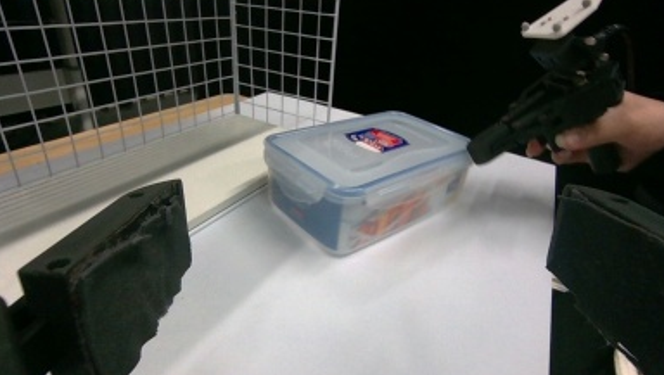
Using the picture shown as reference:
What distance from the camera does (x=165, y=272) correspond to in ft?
0.271

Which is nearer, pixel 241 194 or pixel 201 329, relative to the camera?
pixel 201 329

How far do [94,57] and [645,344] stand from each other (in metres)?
0.514

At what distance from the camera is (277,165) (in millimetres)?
329

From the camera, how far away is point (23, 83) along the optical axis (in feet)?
1.094

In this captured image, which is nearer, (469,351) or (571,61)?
(469,351)

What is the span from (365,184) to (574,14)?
21.5 centimetres

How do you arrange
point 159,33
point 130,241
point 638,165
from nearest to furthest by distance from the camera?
point 130,241 → point 638,165 → point 159,33

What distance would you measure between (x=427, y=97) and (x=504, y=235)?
39.1 centimetres

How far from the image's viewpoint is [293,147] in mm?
330

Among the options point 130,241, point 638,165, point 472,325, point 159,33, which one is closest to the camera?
point 130,241

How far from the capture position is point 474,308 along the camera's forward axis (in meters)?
0.272

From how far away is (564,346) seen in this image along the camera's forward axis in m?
0.246

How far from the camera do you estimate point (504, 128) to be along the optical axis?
342 mm

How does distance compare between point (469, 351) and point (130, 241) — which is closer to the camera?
point (130, 241)

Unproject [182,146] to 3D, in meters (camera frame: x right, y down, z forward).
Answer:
(-0.175, -0.049, 0.439)

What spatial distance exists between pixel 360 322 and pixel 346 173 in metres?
0.110

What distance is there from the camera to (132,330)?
71 mm

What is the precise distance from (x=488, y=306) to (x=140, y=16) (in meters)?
0.502

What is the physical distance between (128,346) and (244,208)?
30.0 cm

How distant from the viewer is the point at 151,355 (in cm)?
22.0

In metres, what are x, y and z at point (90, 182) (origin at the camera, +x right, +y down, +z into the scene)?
(-0.227, -0.005, 0.352)

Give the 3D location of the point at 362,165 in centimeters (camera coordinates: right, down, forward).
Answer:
(2.5, -1.9, 31.1)
